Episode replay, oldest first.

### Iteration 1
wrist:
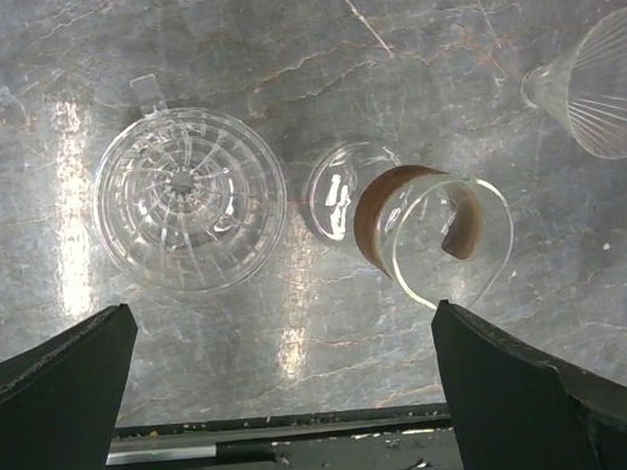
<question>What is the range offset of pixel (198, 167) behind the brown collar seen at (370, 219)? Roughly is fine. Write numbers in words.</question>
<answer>Fifty-five millimetres.</answer>

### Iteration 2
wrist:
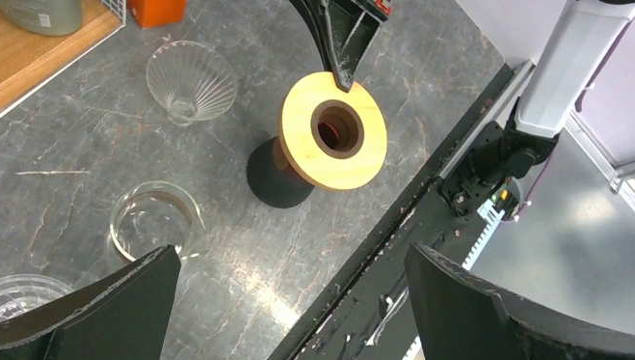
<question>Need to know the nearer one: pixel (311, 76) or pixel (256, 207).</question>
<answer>Pixel (311, 76).</answer>
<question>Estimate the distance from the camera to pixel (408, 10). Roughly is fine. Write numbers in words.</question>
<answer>Seven hundred fifty-three millimetres.</answer>
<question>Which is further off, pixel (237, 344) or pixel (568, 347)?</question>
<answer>Pixel (237, 344).</answer>
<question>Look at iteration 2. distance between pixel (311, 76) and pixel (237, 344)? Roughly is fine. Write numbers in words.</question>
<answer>Three hundred two millimetres.</answer>
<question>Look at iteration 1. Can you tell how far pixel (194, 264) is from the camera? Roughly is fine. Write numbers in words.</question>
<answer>Three hundred seventy-eight millimetres.</answer>
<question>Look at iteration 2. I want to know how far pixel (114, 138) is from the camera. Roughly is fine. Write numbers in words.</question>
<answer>Four hundred sixty-eight millimetres.</answer>
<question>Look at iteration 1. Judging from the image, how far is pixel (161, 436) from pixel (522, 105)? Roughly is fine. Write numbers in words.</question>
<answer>Three hundred eighty-nine millimetres.</answer>
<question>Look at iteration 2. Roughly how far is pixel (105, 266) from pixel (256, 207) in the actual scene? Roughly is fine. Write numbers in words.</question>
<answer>One hundred eighty-five millimetres.</answer>
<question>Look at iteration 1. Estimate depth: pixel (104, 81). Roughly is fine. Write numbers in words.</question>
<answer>Three hundred thirty-two millimetres.</answer>
